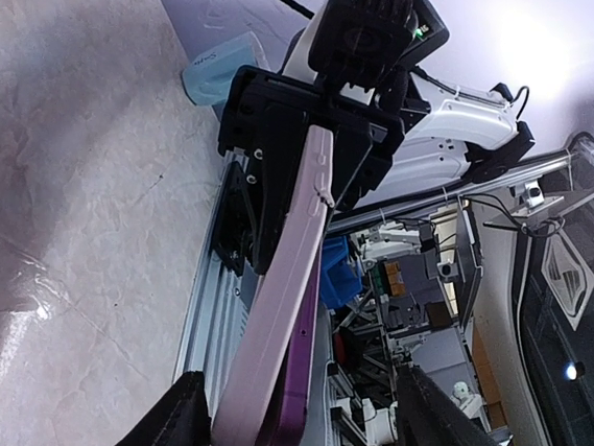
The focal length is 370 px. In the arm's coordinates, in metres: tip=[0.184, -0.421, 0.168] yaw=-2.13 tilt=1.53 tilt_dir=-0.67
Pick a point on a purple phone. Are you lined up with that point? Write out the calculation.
Purple phone: pixel (283, 426)
Spot straight below the gripper: (302, 387)
Error right in the image ~ -0.004 m
Error up in the image ~ -0.013 m
Image right, in the arm's axes = (cos(yaw), sin(yaw)) = (cos(-2.13), sin(-2.13)) = (-0.531, -0.848)
Image up, in the arm's axes = (-sin(yaw), cos(yaw)) = (0.848, -0.531)
Move = error right * image right + error up * image up = -0.004 * (-0.531, -0.848) + (-0.013) * (0.848, -0.531) = (-0.009, 0.010) m
Target = tip + move = (0.184, -0.421) + (-0.009, 0.010) = (0.175, -0.411) m
Distance to move = sqrt((-0.009)**2 + 0.010**2) = 0.013 m
Lined up (within 0.02 m)? 0.013 < 0.02, so yes
